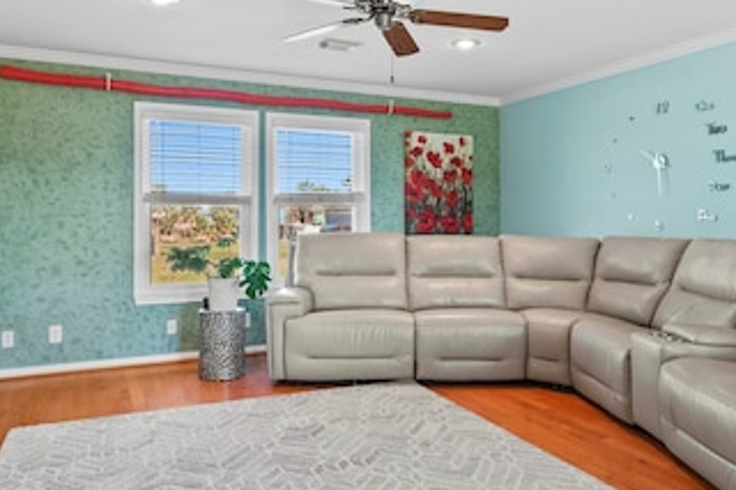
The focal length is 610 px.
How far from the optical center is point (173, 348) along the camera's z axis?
4.99m

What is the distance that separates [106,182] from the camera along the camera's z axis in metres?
4.73

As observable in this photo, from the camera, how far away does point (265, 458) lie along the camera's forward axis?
297 cm

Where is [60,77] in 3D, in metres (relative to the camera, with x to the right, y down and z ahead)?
(-2.24, -1.24, 4.49)

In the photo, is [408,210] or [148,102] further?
[408,210]

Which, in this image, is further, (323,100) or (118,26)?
(323,100)

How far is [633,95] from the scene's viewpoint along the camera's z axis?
464 centimetres

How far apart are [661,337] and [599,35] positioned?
2087 millimetres

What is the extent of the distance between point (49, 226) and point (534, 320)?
3.57m

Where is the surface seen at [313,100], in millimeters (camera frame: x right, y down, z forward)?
(-467, -1280, 5331)

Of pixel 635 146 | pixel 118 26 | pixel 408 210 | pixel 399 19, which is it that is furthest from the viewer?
pixel 408 210

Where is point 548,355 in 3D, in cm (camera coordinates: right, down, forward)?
(123, 74, 418)

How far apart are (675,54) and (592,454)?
289cm

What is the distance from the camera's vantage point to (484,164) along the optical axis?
624cm

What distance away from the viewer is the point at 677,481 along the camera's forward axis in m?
2.73

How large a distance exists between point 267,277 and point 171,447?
6.47ft

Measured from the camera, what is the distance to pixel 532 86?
5591mm

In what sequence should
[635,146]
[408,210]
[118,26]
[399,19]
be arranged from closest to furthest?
[399,19] < [118,26] < [635,146] < [408,210]

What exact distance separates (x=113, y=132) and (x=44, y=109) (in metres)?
0.49

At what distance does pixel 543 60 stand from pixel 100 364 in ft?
13.6

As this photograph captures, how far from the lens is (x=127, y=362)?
4.84m

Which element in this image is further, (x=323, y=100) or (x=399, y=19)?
(x=323, y=100)

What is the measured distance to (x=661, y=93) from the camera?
14.5ft
